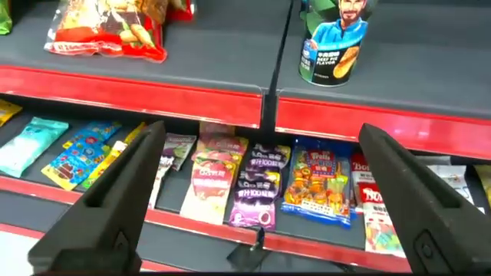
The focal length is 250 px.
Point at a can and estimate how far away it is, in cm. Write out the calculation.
Position in the image: (336, 18)
Opposite edges: (304, 38), (361, 44)
Apparent size = √((361 − 304)² + (44 − 38)²) = 57 px
Actual size ≈ 5.7 cm
Distance from the camera = focal length × actual size / apparent size = 250 × 5.7 / 57 = 25.0 cm
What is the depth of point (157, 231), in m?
0.960
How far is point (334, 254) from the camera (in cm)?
58.3
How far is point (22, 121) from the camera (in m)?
0.855
